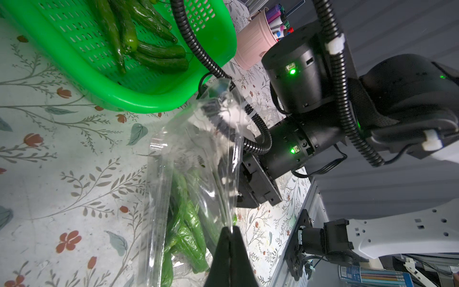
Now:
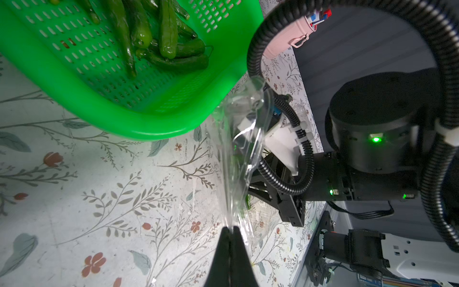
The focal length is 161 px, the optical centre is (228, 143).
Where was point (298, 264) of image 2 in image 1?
[278, 258]
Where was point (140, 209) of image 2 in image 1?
[118, 193]
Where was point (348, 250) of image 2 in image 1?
[323, 242]
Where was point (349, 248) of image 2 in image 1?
[324, 239]
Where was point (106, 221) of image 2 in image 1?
[83, 201]
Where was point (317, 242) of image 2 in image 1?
[296, 238]
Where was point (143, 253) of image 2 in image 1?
[120, 235]
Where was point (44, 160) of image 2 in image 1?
[24, 140]
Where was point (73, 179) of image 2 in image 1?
[52, 159]
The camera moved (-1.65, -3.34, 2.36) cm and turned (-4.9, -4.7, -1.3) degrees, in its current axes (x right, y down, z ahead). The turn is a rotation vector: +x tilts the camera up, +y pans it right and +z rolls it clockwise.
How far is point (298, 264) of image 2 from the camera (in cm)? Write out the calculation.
In image 1: (278, 258)
Lens distortion: small, but non-square pixels can throw off triangulation
Depth: about 36.3 cm
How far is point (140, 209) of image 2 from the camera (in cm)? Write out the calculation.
In image 1: (118, 193)
Lens distortion: small
With the camera's turn undone = (118, 193) rotated by (4.9, 4.7, 1.3) degrees = (138, 174)
Shift in y = 174 - 209 = -35 px
Pixels from centre = 174 - 143 = 31 px
Depth = (focal length * move down - pixels from centre * move ahead) / shift = (161 * (-3.34) - 31 * 2.36) / (-35) = (-537.74 - 73.16) / (-35) = -610.9 / (-35) = 17.5 cm
